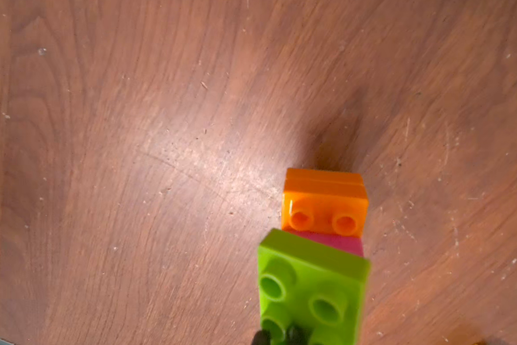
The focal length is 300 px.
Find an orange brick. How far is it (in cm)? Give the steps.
Pixel: (326, 201)
Opposite edges: (283, 197), (367, 206)
Apparent span = sqrt((367 - 283)^2 + (206 - 197)^2) = 84 px
Physical span ≈ 3.1 cm
Depth = focal length * physical span / apparent span = 300 * 3.1 / 84 = 11.1 cm
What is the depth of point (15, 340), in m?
0.241
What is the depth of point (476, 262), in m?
0.164
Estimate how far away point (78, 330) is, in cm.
22.8
